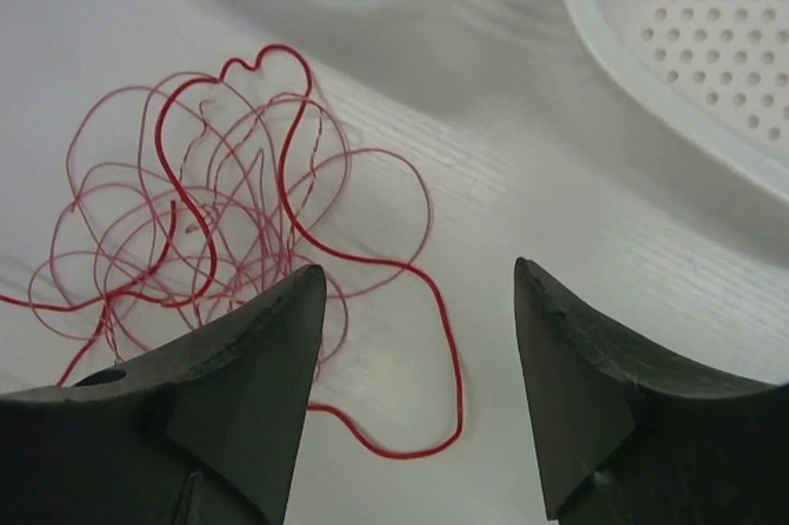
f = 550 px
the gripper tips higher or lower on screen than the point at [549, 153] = lower
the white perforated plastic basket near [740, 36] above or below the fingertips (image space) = above
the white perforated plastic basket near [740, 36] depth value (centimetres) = 26.0
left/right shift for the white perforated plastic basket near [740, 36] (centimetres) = right 15.2
